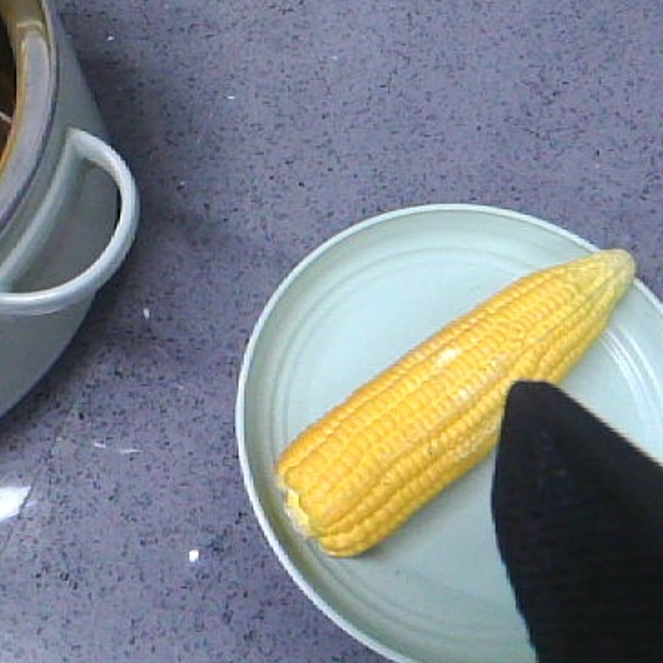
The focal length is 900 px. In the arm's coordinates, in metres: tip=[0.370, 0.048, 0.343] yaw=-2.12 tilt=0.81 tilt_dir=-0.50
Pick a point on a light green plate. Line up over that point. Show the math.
Light green plate: pixel (425, 598)
Where the gripper would land: (273, 581)
Gap right in the picture ~ 0.060 m
Gap up in the picture ~ -0.007 m
Picture right, in the arm's axes = (cos(yaw), sin(yaw)) = (cos(-2.12), sin(-2.12)) = (-0.522, -0.853)
Picture up, in the arm's axes = (-sin(yaw), cos(yaw)) = (0.853, -0.522)
Move = gap right * picture right + gap up * picture up = 0.060 * (-0.522, -0.853) + (-0.007) * (0.853, -0.522) = (-0.037, -0.048) m
Goal = tip + move = (0.370, 0.048) + (-0.037, -0.048) = (0.333, 0.000) m
Length of the move = sqrt((-0.037)**2 + (-0.048)**2) = 0.061 m
Lined up to begin with (within 0.02 m)? 0.061 >= 0.02, so no
